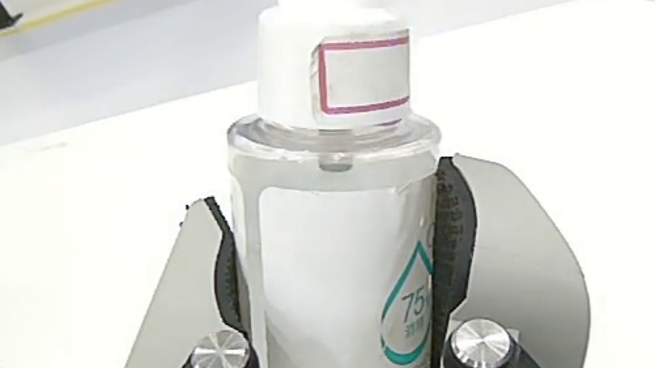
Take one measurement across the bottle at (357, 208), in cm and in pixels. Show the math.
Real size ~ 3.3 cm
Edges: (233, 208), (433, 208)
Size in the image = 433 - 233 = 200 px
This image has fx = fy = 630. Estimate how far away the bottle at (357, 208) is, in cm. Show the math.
Distance = focal length * real size / size in the image = 630 * 3.3 / 200 = 10.4 cm
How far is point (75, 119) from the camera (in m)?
1.966
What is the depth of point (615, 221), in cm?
22.0
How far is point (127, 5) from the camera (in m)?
2.632
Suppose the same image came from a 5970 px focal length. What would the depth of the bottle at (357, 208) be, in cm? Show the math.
Distance = focal length * real size / size in the image = 5970 * 3.3 / 200 = 98.5 cm
